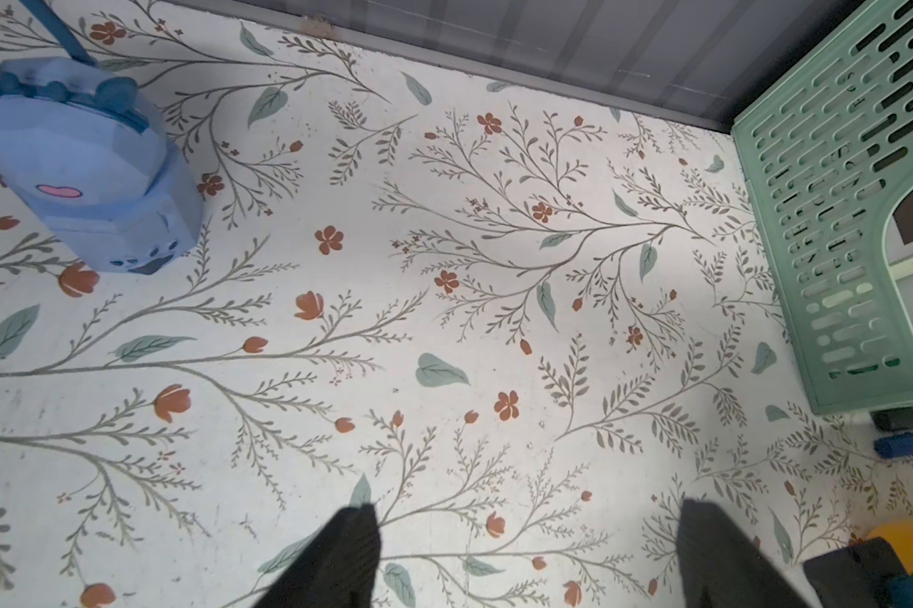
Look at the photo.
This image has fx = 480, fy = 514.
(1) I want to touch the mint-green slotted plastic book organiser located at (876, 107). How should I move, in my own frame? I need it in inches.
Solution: The fingertips need to go 9.8 in to the right, 1.0 in up and 11.1 in forward.
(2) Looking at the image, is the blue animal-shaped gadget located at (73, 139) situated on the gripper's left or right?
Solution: Going by the photo, left.
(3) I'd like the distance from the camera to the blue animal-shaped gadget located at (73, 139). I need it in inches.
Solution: The camera is 6.7 in from the blue animal-shaped gadget located at (73, 139).
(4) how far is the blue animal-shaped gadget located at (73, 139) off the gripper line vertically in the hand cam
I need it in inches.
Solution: Jog 1.8 in up.
